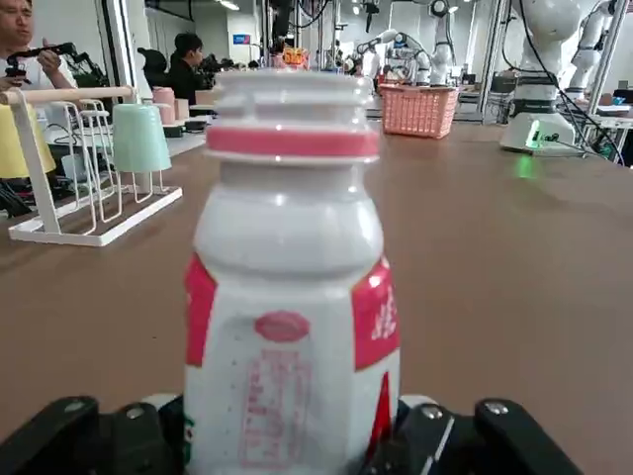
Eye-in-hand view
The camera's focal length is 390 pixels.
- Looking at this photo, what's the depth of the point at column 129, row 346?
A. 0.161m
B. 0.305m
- B
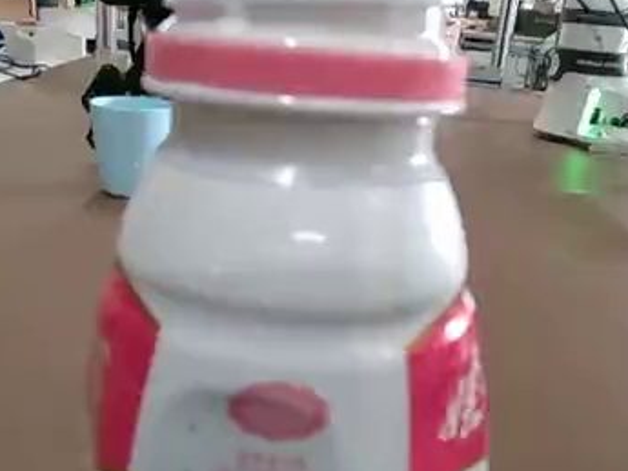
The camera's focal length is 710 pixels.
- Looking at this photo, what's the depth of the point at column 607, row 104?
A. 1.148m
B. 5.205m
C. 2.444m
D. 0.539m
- A
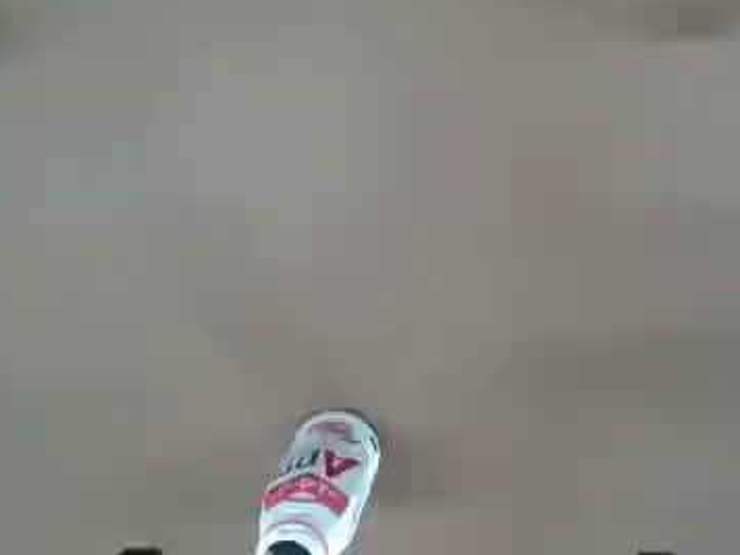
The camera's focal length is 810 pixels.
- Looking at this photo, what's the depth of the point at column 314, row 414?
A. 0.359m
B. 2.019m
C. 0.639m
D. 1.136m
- C
